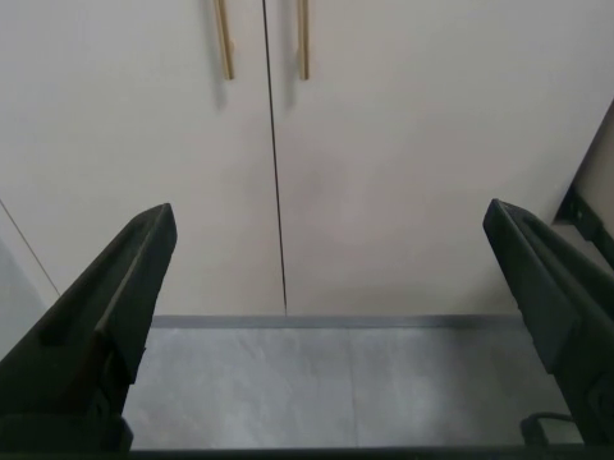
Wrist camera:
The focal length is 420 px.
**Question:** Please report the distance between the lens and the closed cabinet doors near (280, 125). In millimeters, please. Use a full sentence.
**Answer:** The camera sees the closed cabinet doors near (280, 125) at a depth of 532mm.

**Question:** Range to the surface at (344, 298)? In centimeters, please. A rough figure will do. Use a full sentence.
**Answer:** In camera coordinates, the surface at (344, 298) has a depth of 77cm.

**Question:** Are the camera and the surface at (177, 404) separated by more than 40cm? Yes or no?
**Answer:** Yes.

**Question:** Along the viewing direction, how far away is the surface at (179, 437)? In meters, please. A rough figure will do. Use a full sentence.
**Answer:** In this image, the depth of the surface at (179, 437) is roughly 0.75m.

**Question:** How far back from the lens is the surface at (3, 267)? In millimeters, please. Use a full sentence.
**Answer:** The distance from the camera to the surface at (3, 267) is 669mm.

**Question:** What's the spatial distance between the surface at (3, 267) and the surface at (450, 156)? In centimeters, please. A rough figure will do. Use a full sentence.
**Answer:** The surface at (3, 267) and the surface at (450, 156) are 71cm apart.

